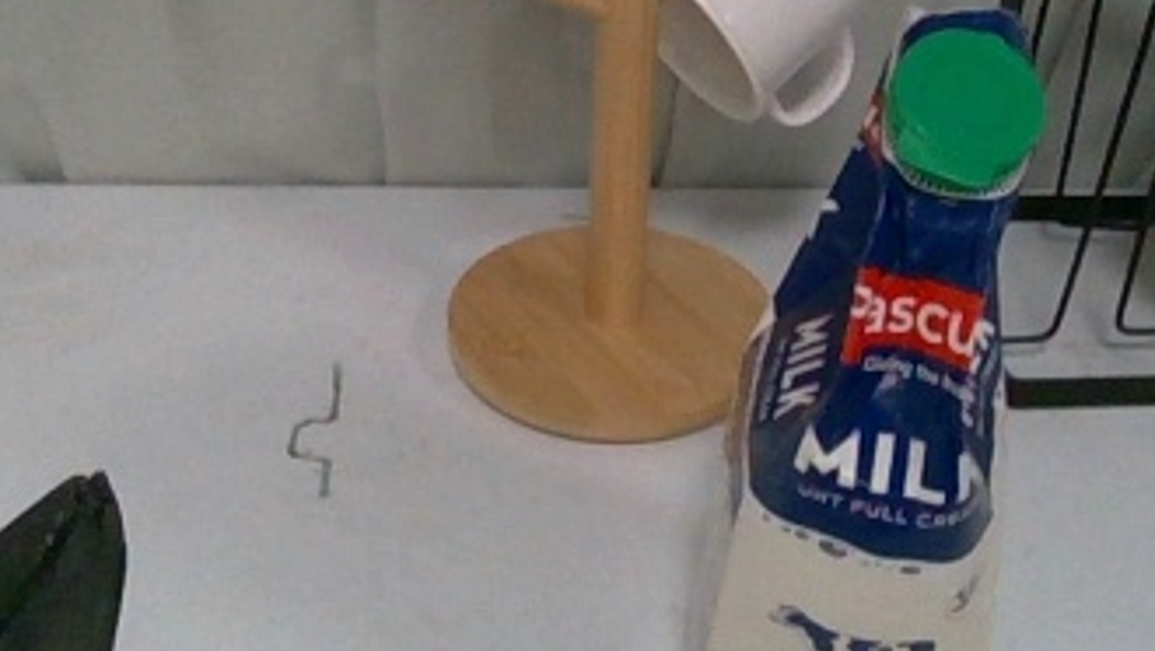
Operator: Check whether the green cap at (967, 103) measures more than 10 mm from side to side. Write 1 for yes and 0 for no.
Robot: 1
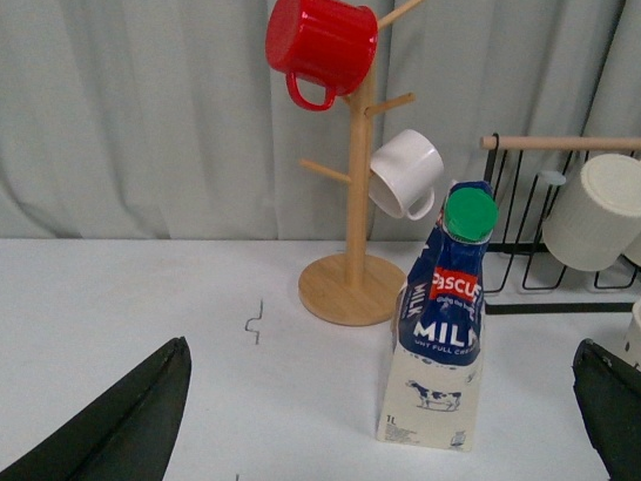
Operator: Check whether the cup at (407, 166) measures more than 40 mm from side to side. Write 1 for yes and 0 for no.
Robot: 1
